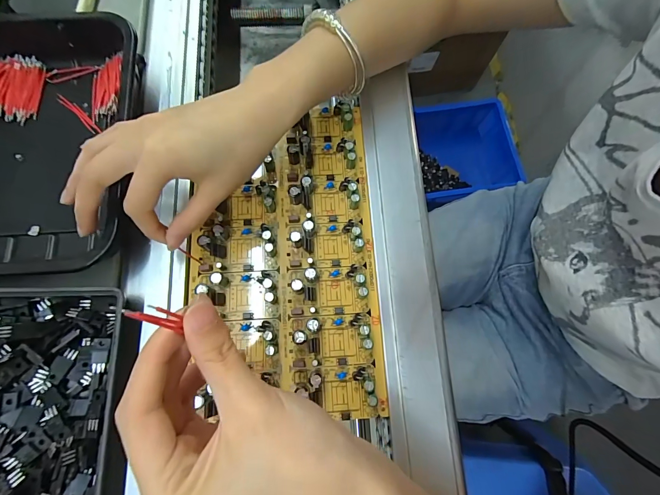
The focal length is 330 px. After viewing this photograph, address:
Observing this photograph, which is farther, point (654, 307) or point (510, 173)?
point (510, 173)

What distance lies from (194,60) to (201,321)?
0.29 metres

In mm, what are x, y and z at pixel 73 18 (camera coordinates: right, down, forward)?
(-203, -181, 259)

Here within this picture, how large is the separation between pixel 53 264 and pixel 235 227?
0.12 meters

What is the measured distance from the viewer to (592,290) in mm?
255

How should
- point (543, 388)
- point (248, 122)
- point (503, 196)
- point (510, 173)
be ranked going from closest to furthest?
point (248, 122) < point (543, 388) < point (503, 196) < point (510, 173)

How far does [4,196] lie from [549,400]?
1.937 ft

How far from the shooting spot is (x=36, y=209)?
0.840 ft

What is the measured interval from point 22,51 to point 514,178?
1121 mm

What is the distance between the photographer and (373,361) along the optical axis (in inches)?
9.93

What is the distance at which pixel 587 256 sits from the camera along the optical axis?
0.27 metres

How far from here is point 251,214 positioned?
27.8 centimetres

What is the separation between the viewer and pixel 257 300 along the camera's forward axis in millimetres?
260

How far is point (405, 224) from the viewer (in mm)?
441

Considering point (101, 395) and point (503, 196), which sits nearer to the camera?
point (101, 395)

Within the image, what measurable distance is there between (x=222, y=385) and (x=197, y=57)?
0.32 m

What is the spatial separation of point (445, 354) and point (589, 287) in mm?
191

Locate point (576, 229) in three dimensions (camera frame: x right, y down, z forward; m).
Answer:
(0.216, -0.016, 0.287)

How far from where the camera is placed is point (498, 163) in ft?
3.60

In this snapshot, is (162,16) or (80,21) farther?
(162,16)

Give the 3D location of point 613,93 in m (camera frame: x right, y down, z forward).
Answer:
(0.195, -0.106, 0.225)

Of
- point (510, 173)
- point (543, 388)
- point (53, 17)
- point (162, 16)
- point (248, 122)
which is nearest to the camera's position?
point (248, 122)

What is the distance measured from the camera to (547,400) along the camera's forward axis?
402 millimetres
